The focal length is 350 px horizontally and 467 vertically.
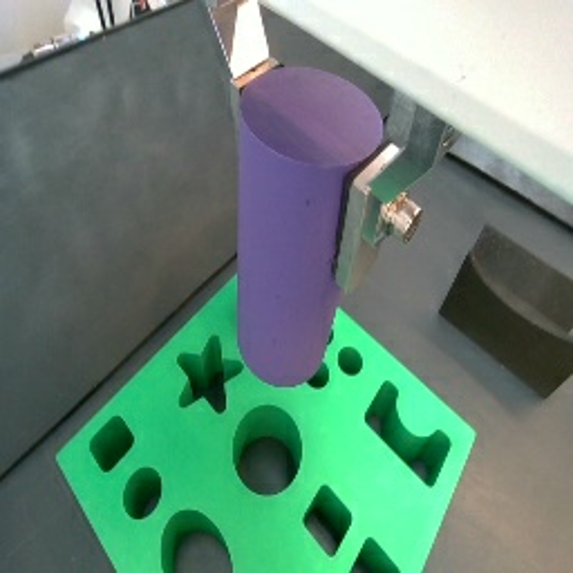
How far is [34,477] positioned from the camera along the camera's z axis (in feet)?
0.963

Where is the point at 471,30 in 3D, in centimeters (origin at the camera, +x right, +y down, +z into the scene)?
(3.6, -3.6, 6.5)

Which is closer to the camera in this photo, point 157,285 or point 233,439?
point 233,439

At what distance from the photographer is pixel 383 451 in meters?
0.268

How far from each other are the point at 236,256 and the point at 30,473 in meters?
0.253

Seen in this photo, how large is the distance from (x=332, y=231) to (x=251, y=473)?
0.216 meters

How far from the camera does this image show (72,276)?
0.318 meters

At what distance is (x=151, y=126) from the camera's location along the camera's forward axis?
0.360 metres

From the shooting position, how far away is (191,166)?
38.6cm

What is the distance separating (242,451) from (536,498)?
259 mm

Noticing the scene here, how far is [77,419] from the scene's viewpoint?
319mm

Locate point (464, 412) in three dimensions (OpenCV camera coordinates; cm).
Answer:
(18.1, 9.1, 34.1)

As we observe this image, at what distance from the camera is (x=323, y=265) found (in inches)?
5.96

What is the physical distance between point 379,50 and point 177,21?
0.373 m

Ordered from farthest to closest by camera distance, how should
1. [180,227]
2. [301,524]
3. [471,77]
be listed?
[180,227] → [301,524] → [471,77]

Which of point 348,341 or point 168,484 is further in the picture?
point 348,341

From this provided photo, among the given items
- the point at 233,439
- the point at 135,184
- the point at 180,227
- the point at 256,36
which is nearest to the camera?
the point at 256,36

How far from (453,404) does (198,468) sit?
248 mm

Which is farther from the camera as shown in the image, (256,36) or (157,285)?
(157,285)

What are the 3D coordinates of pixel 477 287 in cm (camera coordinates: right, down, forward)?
(19.9, -0.1, 34.9)

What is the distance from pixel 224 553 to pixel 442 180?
46.9cm

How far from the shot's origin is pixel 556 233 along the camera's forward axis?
1.551ft

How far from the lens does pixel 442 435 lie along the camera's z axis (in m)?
0.280
